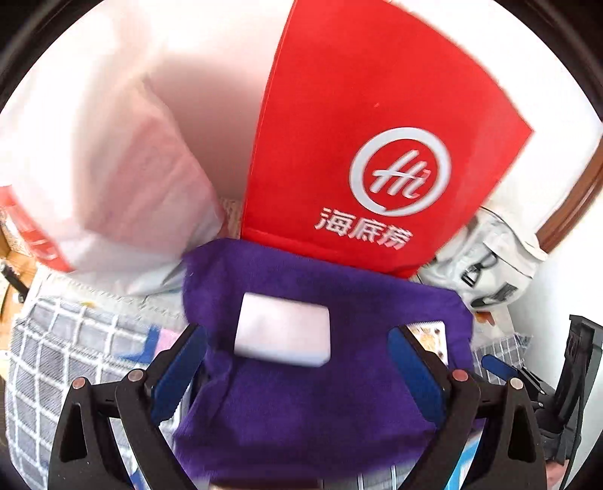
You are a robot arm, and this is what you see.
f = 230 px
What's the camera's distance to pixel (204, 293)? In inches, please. About 7.1 in.
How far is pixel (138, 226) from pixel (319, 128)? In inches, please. About 5.3 in.
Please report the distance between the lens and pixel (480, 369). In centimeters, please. About 26.1 cm.
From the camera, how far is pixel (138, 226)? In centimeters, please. About 12.2 cm.
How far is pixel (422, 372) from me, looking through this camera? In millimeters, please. About 71 mm.
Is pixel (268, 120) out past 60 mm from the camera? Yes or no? Yes.
